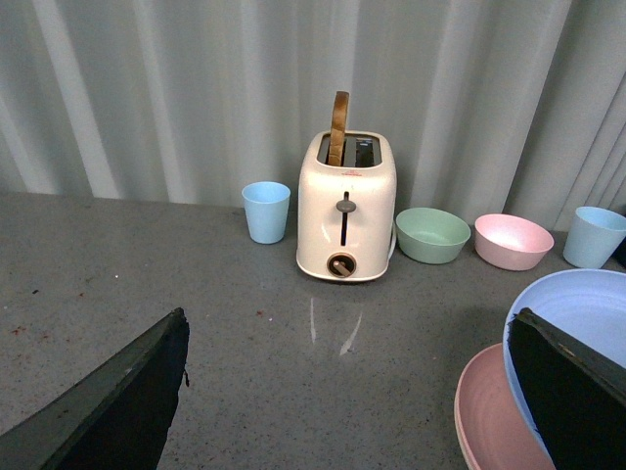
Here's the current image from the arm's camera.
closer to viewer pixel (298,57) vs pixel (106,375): Pixel (106,375).
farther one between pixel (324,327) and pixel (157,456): Pixel (324,327).
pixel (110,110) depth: 69.0 centimetres.
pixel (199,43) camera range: 62.6 centimetres.
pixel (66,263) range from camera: 59.2 centimetres.
